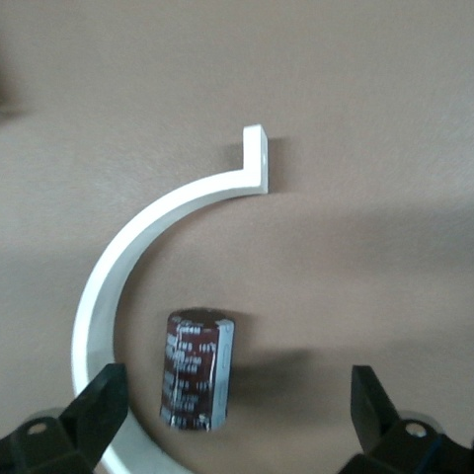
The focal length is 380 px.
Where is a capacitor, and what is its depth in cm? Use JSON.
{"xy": [198, 338], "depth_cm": 15.7}
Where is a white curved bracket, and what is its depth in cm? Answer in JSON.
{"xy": [133, 453], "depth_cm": 17.9}
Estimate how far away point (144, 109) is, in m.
0.183
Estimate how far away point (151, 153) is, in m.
0.185
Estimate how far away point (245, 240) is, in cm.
18.3
